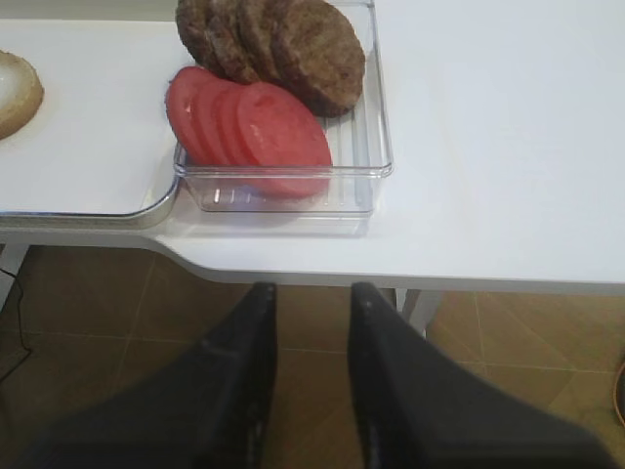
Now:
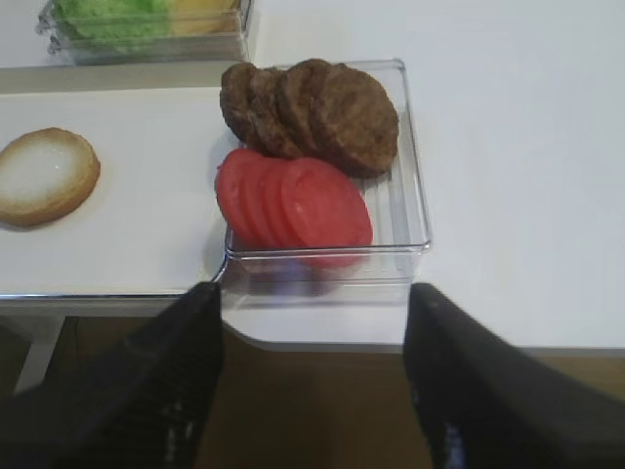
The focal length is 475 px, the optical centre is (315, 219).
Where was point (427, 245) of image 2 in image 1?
[387, 169]
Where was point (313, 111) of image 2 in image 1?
[276, 36]
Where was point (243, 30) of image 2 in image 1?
out of view
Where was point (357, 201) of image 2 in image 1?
[319, 135]
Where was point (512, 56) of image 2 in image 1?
[481, 11]
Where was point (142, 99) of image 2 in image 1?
[94, 29]
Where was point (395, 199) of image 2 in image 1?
[357, 137]
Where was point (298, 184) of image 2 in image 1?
[256, 107]
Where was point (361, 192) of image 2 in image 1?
[323, 130]
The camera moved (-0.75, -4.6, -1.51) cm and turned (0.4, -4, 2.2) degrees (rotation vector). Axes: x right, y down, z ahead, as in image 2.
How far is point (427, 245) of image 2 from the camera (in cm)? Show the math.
Same point in image 1: (387, 169)
Lens distortion: small
Without the rotation = (387, 169) rotated by (-0.4, 4, -2.2) degrees = (419, 168)
Parallax in y = 168 - 245 = -77 px
Pixels from centre = 168 - 219 = -51 px
Depth = (focal length × move down - pixels from centre × move ahead) / parallax = (475 × (-4.6) - (-51) × (-1.51)) / (-77) = (-2185 - 77.01) / (-77) = -2262.01 / (-77) = 29.4 cm
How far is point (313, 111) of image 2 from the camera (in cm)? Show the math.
Same point in image 1: (276, 36)
Lens distortion: small
Without the rotation = (276, 36) rotated by (-0.4, 4, -2.2) degrees = (302, 41)
Parallax in y = 41 - 111 = -70 px
Pixels from centre = 41 - 219 = -178 px
Depth = (focal length × move down - pixels from centre × move ahead) / parallax = (475 × (-4.6) - (-178) × (-1.51)) / (-70) = (-2185 - 268.78) / (-70) = -2453.78 / (-70) = 35.1 cm
